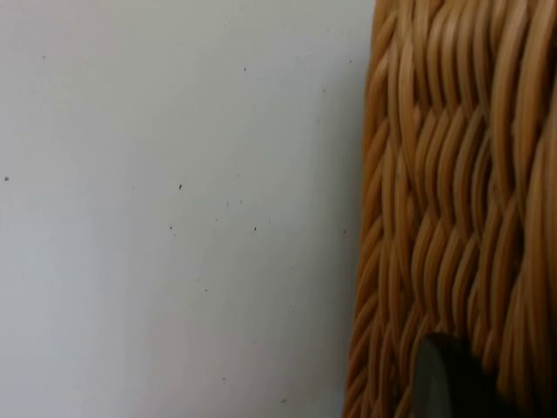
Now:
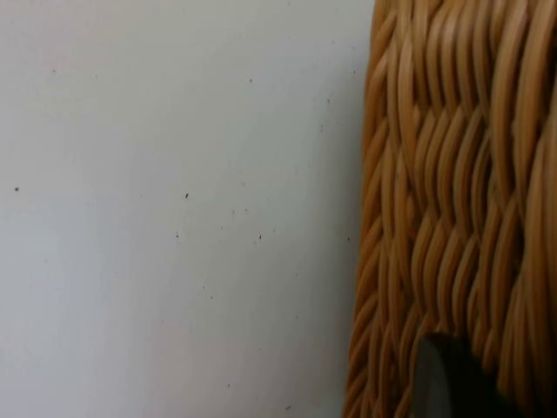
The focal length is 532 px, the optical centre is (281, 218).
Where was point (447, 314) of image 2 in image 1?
moved
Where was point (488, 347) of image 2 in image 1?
on the gripper
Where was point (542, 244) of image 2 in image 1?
on the gripper
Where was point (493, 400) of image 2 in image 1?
on the gripper
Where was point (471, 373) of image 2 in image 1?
on the gripper
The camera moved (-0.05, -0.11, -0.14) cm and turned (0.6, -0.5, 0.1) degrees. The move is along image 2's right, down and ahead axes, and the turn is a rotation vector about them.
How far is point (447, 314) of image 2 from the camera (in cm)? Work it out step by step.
In image 1: it moved, so can't triangulate
Estimated depth: about 12.4 cm
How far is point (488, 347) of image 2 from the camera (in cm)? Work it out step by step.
In image 1: it moves with the camera, so can't triangulate
Estimated depth: about 10.8 cm
